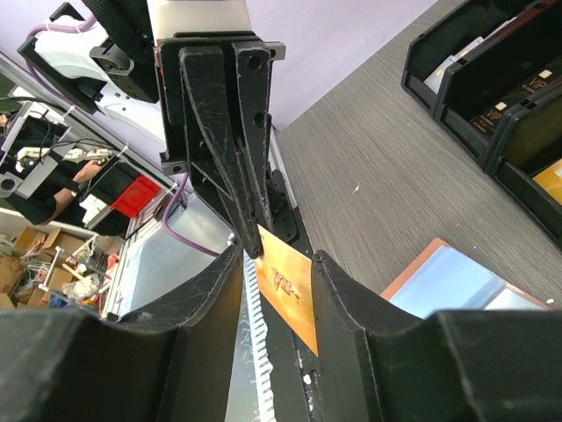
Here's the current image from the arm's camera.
Question: Which object, the point at (55, 253) or the point at (307, 276), has more distance to the camera?
Answer: point at (55, 253)

Question: How far does the point at (25, 157) lie from the point of view of this shot (inches)? Digits only.
Answer: 29.6

Question: The point at (468, 228) — depth (inches)? Digits only.
Answer: 14.2

Question: Estimate the distance between the camera and the point at (20, 280). Measure in inches. Digits only.
Answer: 145.1

Question: Could you estimate how far the point at (298, 13) is from the camera (inches)? Digits only.
Answer: 27.3

Question: Estimate the camera's range to the point at (85, 240). Measure in inches. Digits only.
Answer: 173.9

Question: Estimate the distance that separates the point at (20, 280) and the point at (307, 276). Measure in inches. Digits only.
Answer: 180.7

